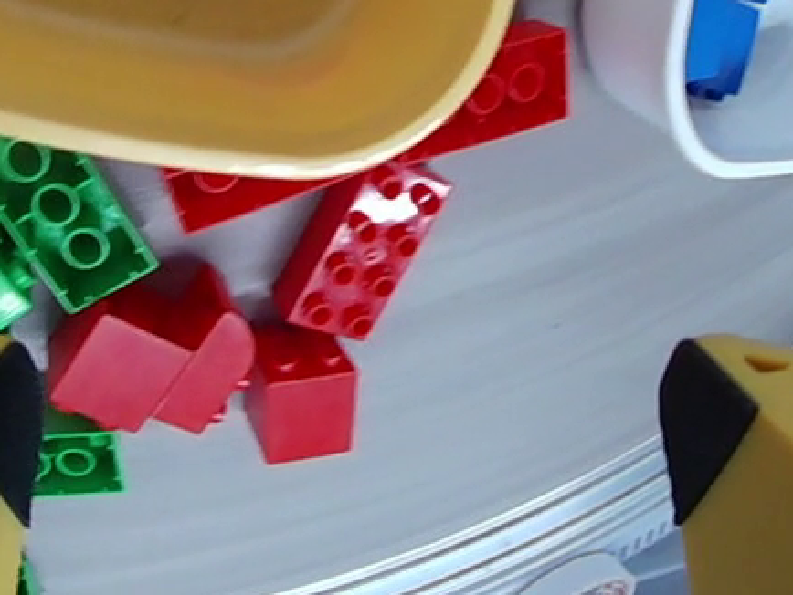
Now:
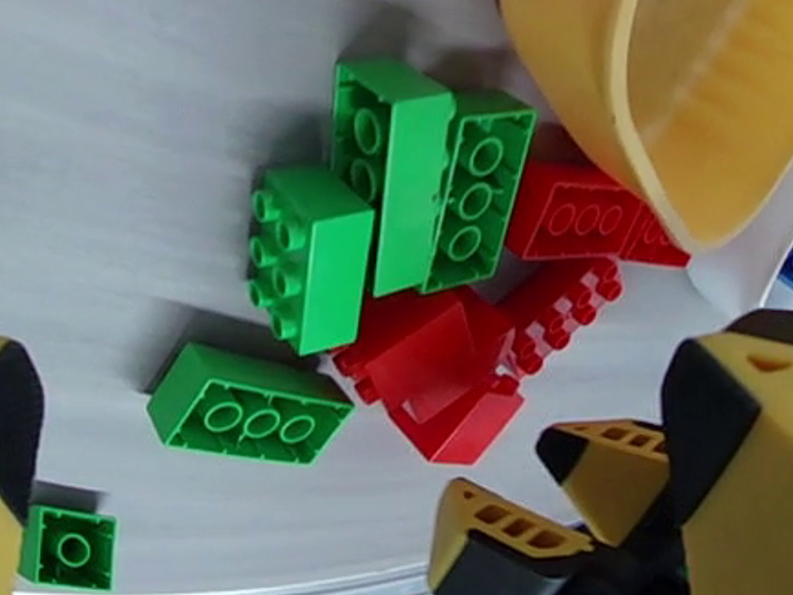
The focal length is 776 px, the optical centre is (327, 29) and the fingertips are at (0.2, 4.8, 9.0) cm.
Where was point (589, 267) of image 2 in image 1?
[354, 183]
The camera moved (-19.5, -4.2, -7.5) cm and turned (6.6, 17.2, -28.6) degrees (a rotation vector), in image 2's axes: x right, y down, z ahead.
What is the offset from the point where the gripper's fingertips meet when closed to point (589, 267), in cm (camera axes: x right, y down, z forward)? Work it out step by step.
Same point in image 1: (354, 183)
Lens distortion: small
With the camera's turn undone = (354, 183) rotated by (-6.6, -17.2, 28.6) degrees = (14, 219)
Parallax in x = 14 - 589 = -575 px
Pixels from centre = 14 - 327 = -313 px
Depth = (focal length · move right - pixels from centre · move ahead) / parallax = (776 · (-19.5) - (-313) · (-7.5)) / (-575) = (-15132 - 2347.5) / (-575) = -17479.5 / (-575) = 30.4 cm
Right of the camera ≈ 11.1 cm
Down from the camera ≈ 10.1 cm
Offset = (right, down, depth) - fingertips = (11.1, 10.1, 30.4) - (0.2, 4.8, 9.0) = (10.9, 5.3, 21.4) cm
If I closed now, would that point be between the fingertips? no
